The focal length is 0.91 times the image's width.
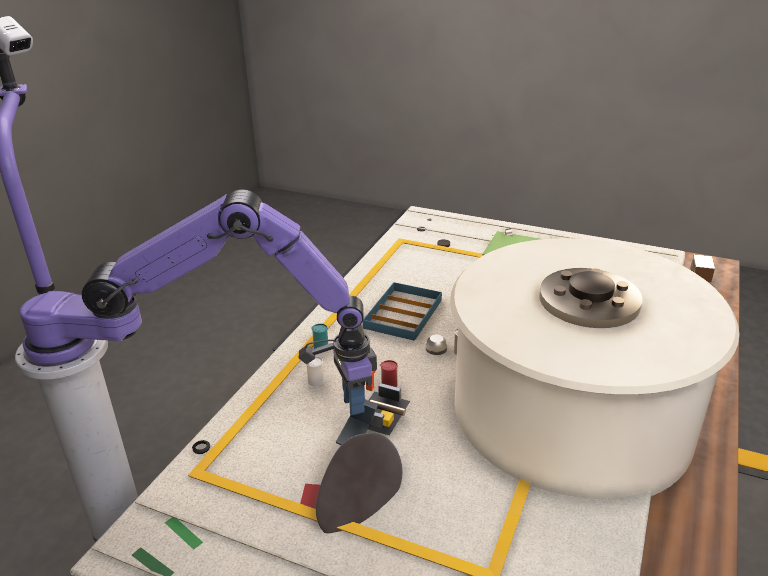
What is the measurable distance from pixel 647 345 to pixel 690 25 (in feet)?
7.920

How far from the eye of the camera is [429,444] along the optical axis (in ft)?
4.631

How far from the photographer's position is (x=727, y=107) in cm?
318.8

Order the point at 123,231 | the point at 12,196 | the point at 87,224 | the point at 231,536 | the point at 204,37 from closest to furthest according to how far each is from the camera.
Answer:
the point at 231,536 < the point at 12,196 < the point at 87,224 < the point at 123,231 < the point at 204,37

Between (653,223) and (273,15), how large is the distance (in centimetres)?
232.9

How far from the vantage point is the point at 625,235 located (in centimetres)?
367.9

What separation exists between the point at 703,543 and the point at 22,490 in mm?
2098

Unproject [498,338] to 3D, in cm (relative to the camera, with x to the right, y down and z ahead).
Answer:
(20.5, 9.0, 125.4)

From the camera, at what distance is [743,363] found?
111.93 inches

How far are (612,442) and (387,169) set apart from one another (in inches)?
119.16

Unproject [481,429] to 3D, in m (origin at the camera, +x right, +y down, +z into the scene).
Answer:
(0.189, 0.274, 1.356)

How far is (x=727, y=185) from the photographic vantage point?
3.353m

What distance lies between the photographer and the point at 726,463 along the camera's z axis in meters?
1.379

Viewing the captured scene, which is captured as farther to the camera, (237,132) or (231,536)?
(237,132)

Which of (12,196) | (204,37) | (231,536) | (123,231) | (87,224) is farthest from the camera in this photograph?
(204,37)

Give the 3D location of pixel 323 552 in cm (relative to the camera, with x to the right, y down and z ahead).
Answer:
(-10.3, 45.1, 119.6)

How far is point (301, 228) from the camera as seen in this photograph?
3.966 meters

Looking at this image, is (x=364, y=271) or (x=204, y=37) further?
(x=204, y=37)

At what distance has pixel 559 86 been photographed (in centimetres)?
344.2

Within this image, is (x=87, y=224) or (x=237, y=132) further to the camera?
(x=237, y=132)

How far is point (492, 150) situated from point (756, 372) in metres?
1.695

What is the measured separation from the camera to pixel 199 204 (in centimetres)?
395.6

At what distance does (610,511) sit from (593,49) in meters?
2.608
